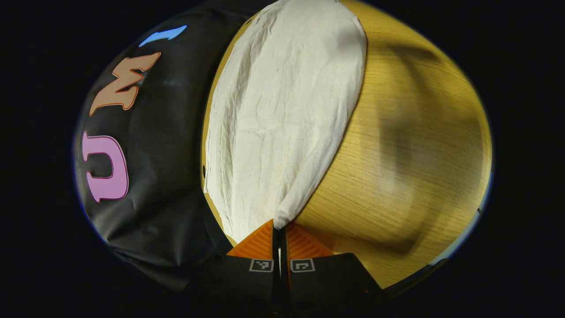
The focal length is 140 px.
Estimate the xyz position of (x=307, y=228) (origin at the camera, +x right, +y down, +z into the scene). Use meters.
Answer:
(0.024, 0.073, 0.120)

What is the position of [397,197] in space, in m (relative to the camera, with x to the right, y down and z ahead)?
(0.072, 0.025, 0.064)

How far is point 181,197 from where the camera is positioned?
509 millimetres

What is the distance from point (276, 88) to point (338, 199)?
14.0 centimetres

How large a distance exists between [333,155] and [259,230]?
0.312 ft

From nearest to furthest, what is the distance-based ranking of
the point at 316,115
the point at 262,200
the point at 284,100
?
the point at 316,115 < the point at 284,100 < the point at 262,200

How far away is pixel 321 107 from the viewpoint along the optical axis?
0.323 ft

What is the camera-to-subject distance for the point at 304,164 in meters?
0.112

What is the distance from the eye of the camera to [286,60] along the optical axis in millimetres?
124

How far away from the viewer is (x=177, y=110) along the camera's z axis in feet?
1.387

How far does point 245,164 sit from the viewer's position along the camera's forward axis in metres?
0.184

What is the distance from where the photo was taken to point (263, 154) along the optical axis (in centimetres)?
15.4

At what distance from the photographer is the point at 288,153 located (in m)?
0.126

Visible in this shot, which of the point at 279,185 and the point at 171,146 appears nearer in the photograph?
the point at 279,185

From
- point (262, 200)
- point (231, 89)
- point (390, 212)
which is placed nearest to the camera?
point (390, 212)

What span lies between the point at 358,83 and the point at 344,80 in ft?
0.037

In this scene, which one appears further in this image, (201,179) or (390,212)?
(201,179)

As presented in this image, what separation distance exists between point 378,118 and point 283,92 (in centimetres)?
9.8

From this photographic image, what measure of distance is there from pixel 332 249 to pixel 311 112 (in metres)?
0.137

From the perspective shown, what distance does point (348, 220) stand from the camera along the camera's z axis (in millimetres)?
90

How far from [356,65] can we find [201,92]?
653 mm

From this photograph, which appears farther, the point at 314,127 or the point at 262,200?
the point at 262,200

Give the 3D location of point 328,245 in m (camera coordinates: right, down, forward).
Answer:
(0.041, 0.087, 0.102)
